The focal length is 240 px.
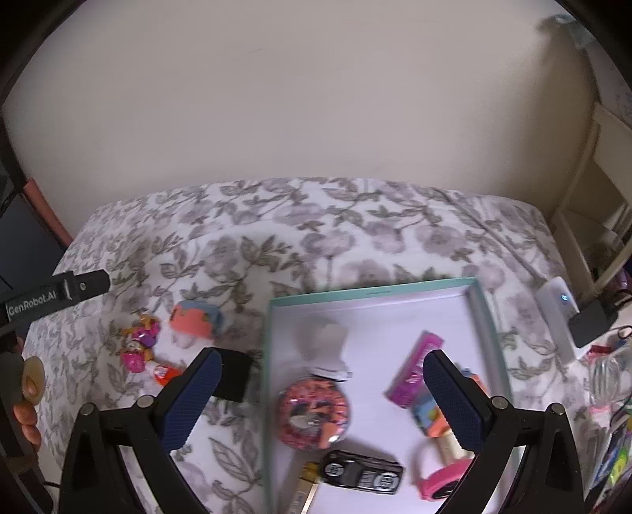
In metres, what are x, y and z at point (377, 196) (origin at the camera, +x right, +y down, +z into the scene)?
(0.090, -0.132, 0.367)

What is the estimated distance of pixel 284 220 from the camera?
35.6cm

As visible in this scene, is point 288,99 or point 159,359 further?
point 288,99

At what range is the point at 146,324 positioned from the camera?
0.260 metres

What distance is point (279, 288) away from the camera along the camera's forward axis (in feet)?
0.954

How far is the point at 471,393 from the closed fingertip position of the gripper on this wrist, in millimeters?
82

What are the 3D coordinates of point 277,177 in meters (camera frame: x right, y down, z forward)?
(-0.083, -0.193, 0.433)

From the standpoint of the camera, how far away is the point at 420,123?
1.021 feet

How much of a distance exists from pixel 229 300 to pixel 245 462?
192 mm

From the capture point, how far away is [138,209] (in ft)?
1.557

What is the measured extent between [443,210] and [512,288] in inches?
6.29

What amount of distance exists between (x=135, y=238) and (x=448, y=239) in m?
0.580

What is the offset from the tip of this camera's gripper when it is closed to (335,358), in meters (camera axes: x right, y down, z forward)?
(0.013, 0.042, 0.103)

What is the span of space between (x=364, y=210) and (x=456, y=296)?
18.1 centimetres

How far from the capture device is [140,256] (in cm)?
36.7

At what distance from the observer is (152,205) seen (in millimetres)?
468

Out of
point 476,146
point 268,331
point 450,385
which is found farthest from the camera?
point 476,146

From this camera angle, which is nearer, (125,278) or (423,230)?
(423,230)

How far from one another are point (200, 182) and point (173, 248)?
0.693 feet

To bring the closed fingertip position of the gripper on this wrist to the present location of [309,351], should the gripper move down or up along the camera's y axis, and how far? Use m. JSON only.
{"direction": "down", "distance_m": 0.037}

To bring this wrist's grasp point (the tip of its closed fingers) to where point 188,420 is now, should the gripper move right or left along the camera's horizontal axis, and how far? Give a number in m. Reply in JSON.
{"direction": "left", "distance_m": 0.050}

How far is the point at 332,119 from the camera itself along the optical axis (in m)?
0.339

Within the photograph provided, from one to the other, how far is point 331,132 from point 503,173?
1.081ft

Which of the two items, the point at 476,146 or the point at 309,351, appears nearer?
the point at 309,351

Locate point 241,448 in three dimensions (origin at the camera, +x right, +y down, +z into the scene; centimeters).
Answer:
(-7.9, 16.9, 19.0)

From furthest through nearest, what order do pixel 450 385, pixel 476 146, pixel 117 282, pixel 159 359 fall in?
pixel 117 282 > pixel 476 146 > pixel 159 359 > pixel 450 385

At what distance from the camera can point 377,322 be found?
25.0 cm
